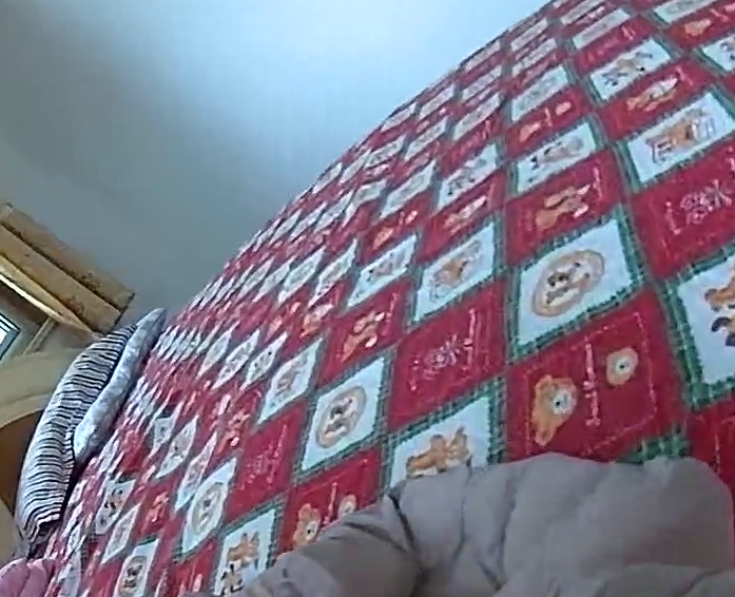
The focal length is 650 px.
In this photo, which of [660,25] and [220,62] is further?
[220,62]

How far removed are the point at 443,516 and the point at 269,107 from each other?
213.2cm

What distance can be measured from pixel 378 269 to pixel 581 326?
325 mm

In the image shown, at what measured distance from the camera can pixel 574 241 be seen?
38.5 cm

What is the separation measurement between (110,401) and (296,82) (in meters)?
1.218

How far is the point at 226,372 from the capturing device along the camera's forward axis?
2.715 ft

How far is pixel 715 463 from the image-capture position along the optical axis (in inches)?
7.88

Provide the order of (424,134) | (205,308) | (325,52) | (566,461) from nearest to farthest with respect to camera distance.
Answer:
(566,461), (424,134), (205,308), (325,52)

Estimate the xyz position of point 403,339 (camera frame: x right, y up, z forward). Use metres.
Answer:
(0.026, -0.030, 0.469)

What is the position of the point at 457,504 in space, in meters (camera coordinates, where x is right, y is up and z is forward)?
(0.034, -0.081, 0.243)

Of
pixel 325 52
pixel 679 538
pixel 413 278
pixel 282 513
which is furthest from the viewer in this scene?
pixel 325 52

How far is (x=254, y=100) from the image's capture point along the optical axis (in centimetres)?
218.8

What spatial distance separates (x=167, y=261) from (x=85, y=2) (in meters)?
1.109

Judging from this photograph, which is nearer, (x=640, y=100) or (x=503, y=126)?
(x=640, y=100)

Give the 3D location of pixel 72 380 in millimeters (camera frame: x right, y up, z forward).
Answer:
(-778, -161, 1565)

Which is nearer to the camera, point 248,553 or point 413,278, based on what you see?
point 248,553

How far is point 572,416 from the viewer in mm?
282

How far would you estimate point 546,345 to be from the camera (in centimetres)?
33.4

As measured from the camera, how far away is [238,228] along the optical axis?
2465mm

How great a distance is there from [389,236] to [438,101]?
46.8cm

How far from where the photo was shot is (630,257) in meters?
0.331

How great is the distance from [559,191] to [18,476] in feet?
5.490

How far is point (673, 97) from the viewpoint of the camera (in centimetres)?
43.6
